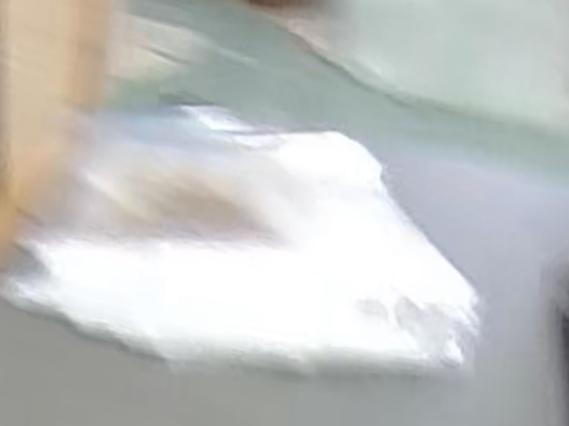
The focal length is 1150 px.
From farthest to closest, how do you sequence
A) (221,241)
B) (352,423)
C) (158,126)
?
(158,126) → (221,241) → (352,423)

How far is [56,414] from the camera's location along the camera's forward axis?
2.176 feet

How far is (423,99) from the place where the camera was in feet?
9.542

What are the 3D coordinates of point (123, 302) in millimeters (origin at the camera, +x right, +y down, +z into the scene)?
(-101, 57, 720)

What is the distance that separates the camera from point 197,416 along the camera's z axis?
0.670 metres

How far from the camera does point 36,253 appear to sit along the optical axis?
75.6 cm

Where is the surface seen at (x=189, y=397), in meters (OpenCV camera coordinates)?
(-0.056, 0.110, 0.678)

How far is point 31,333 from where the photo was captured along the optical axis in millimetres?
700

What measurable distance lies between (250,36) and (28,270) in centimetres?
205.6

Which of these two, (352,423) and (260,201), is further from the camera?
(260,201)

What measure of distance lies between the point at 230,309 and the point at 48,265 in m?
0.123

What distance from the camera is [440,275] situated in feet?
2.686

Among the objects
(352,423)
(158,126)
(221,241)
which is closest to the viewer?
(352,423)

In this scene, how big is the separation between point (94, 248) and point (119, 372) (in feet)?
0.382

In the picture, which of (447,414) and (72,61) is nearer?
(447,414)

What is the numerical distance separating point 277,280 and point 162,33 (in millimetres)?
2034

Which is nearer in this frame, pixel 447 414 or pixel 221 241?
pixel 447 414

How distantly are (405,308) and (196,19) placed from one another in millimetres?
2058

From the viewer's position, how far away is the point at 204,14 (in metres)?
2.762

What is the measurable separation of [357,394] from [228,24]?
214.9 centimetres

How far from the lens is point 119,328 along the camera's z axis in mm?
706

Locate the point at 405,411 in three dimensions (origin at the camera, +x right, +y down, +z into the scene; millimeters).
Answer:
(72, 119, 691)

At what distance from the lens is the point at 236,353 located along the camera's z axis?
27.60 inches
